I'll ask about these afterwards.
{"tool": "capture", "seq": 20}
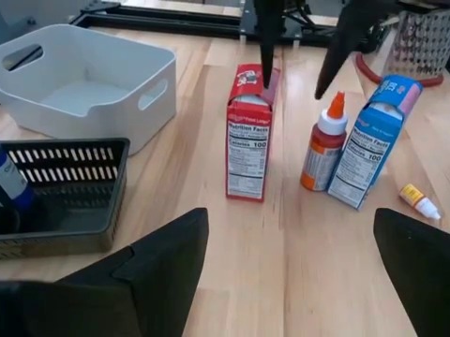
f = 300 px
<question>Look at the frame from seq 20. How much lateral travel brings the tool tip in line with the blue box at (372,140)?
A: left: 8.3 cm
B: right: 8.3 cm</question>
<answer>B: right: 8.3 cm</answer>
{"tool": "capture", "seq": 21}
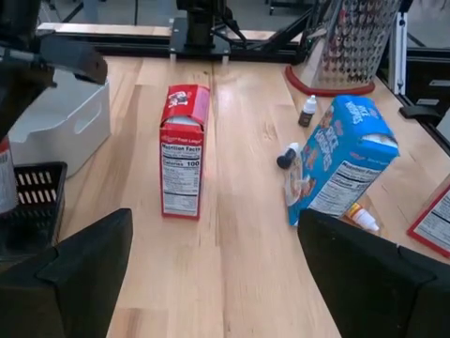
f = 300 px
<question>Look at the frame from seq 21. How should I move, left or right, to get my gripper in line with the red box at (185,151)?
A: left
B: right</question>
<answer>A: left</answer>
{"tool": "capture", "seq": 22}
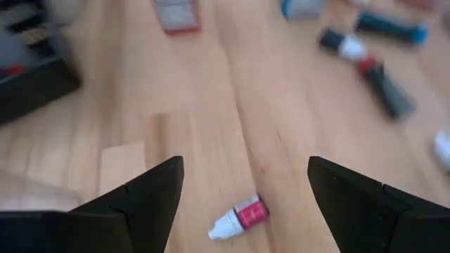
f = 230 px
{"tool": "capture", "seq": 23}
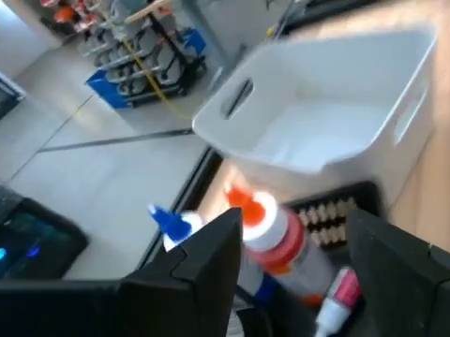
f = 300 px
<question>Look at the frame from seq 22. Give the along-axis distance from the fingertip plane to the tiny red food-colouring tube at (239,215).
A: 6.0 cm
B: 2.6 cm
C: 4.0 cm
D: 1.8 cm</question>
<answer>C: 4.0 cm</answer>
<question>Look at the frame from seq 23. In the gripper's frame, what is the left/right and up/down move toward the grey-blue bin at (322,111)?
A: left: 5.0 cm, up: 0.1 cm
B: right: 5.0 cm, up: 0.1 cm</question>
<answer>B: right: 5.0 cm, up: 0.1 cm</answer>
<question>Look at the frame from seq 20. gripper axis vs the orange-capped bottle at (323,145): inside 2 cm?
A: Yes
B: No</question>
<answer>B: No</answer>
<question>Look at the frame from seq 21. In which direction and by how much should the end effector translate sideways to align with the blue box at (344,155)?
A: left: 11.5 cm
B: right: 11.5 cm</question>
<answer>B: right: 11.5 cm</answer>
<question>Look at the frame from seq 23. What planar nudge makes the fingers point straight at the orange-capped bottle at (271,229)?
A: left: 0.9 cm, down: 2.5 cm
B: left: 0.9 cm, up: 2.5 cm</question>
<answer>A: left: 0.9 cm, down: 2.5 cm</answer>
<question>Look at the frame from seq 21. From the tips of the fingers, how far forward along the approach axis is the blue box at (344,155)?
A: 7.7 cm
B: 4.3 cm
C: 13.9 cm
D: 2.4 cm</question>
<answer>C: 13.9 cm</answer>
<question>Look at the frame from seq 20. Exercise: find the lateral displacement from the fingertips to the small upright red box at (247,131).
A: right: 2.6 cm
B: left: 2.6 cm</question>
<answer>B: left: 2.6 cm</answer>
